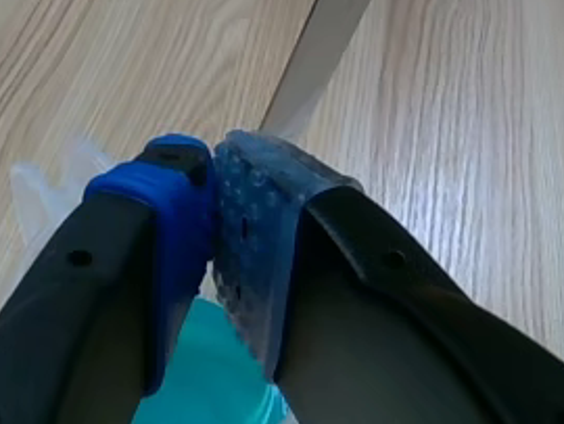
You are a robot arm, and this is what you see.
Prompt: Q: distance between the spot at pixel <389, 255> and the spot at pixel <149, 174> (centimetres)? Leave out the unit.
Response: 3.4

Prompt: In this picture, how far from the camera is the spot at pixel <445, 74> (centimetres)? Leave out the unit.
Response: 46.5

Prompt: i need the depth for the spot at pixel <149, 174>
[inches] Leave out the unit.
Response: 4.3

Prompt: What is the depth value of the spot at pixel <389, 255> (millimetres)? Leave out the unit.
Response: 93

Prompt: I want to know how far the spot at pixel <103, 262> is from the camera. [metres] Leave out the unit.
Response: 0.089

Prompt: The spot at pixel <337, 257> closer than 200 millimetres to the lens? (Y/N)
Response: Y

